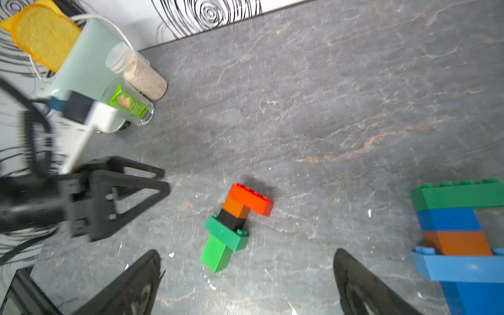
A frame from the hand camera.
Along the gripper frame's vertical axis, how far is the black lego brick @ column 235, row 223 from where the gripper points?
0.109 m down
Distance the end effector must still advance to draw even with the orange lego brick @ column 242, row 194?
0.151 m
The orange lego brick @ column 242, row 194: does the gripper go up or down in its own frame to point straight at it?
down
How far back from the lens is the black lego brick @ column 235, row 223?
0.258 m
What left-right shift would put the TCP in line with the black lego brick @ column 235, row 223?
0.018 m left
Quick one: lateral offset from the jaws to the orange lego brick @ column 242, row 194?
0.009 m left
